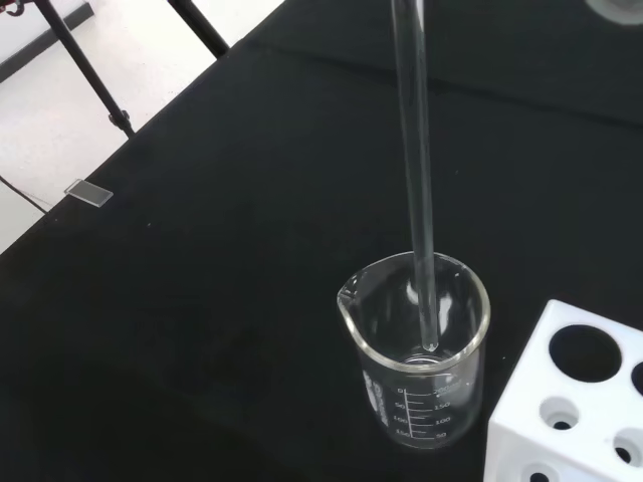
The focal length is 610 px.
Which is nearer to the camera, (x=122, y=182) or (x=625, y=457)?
(x=625, y=457)

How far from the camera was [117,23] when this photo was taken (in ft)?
7.686

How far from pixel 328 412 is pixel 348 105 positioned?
0.298m

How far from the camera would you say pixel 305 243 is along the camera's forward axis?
45.9 cm

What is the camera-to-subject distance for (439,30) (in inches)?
24.06

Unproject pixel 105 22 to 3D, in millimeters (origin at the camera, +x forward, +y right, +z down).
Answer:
(2367, -834, -840)

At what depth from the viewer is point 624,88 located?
1.664 feet

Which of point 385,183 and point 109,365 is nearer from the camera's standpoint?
point 109,365

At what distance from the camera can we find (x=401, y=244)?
442mm

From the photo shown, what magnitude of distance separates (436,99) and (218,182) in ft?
0.668

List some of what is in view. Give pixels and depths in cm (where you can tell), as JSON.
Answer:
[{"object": "white test tube rack", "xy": [569, 408], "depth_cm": 25.7}, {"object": "glass rod", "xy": [416, 171]}, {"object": "clear glass beaker", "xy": [420, 355]}]

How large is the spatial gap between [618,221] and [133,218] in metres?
0.370

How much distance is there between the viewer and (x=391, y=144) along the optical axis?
20.26 inches

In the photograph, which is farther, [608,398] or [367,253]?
[367,253]

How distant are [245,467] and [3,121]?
6.637ft

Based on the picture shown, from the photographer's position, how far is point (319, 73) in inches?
23.62

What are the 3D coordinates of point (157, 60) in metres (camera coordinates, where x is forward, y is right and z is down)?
(2.103, -0.569, -0.618)

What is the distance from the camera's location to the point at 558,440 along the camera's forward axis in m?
0.247
